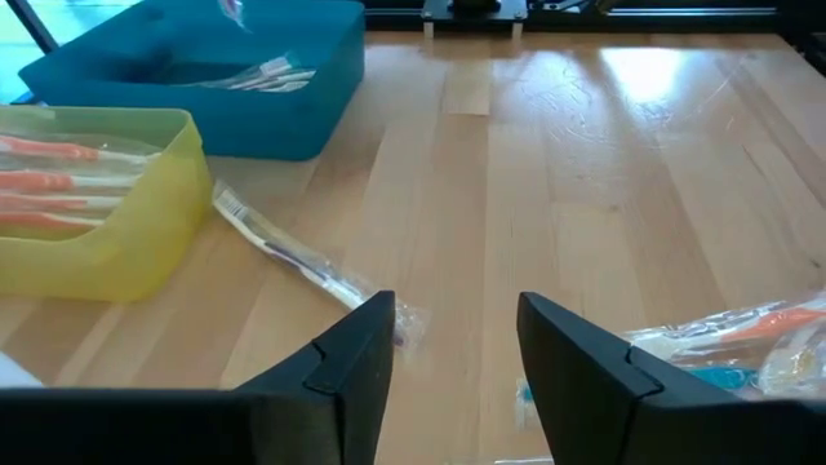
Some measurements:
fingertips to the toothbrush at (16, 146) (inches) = 13.4
